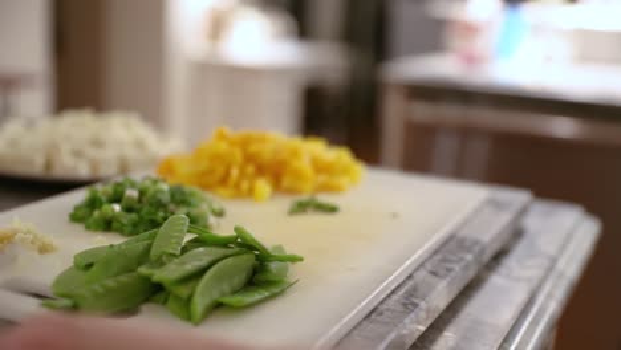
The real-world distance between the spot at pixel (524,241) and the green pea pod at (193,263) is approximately 454 millimeters.
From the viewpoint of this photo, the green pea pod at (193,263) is 848 millimeters away.
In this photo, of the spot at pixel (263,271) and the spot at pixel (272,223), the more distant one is the spot at pixel (272,223).
